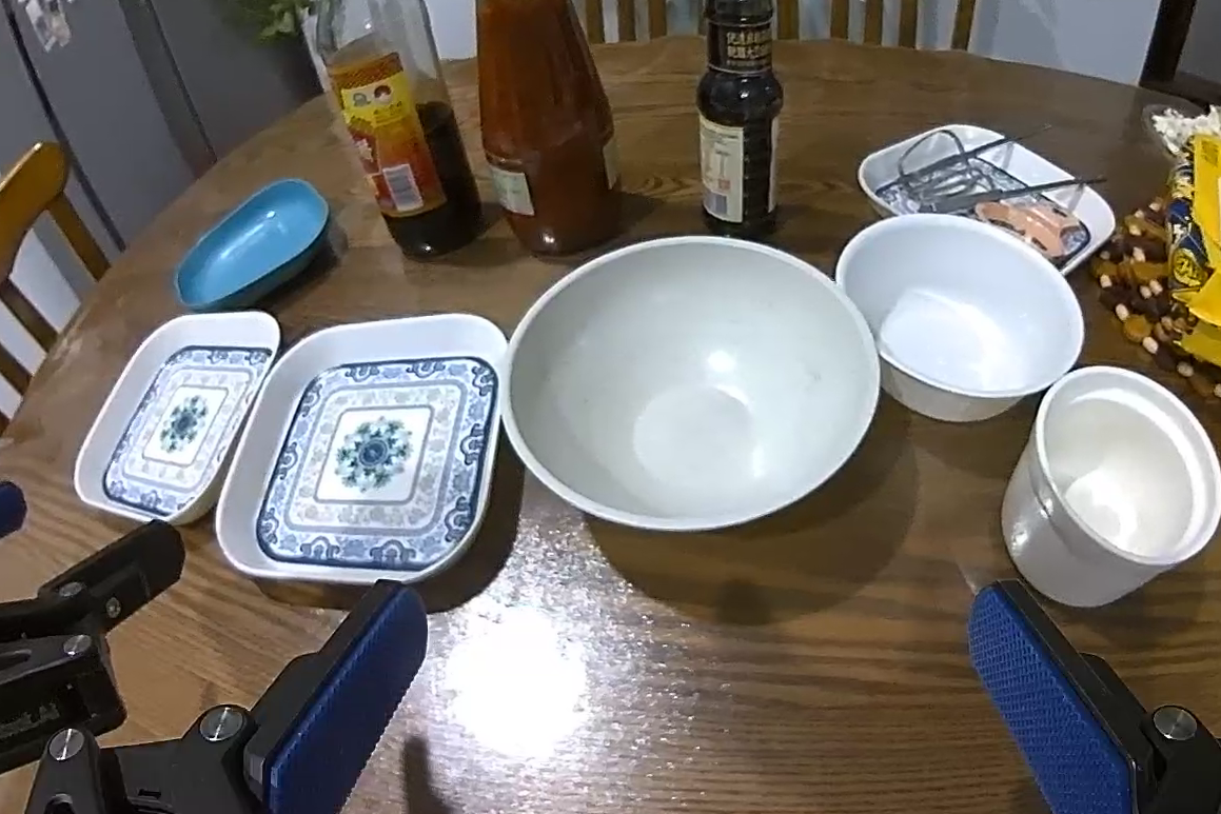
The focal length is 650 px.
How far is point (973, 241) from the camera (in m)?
0.304
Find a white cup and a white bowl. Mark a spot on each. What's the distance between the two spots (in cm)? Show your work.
White cup: at (1117, 491), depth ≈ 24.2 cm
White bowl: at (684, 381), depth ≈ 29.9 cm
Gap in the image plane ≈ 19.7 cm
Depth gap = 29.9 − 24.2 = 5.7 cm
Total distance = √(gap in the image plane² + depth gap²) = √(19.7² + 5.7²) = 20.5 cm
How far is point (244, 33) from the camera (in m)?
0.982
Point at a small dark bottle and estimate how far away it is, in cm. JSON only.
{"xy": [736, 86], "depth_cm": 29.8}
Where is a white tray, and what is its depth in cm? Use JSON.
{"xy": [362, 472], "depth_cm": 28.2}
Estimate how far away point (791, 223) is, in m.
0.384
